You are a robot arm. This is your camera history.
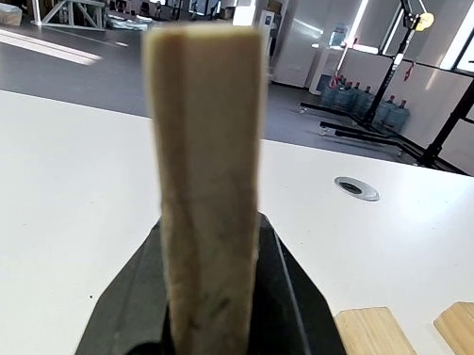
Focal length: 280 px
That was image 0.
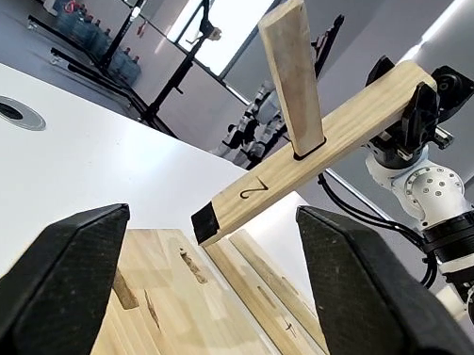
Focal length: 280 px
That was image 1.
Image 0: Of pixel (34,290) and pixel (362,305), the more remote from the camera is pixel (362,305).
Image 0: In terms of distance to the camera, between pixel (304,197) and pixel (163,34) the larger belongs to pixel (304,197).
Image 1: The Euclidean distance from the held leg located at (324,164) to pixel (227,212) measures 98 millimeters.
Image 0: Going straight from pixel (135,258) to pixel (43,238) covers 162 millimeters.
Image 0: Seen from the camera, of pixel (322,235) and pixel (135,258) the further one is pixel (322,235).
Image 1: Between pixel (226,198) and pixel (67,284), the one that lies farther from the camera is pixel (226,198).
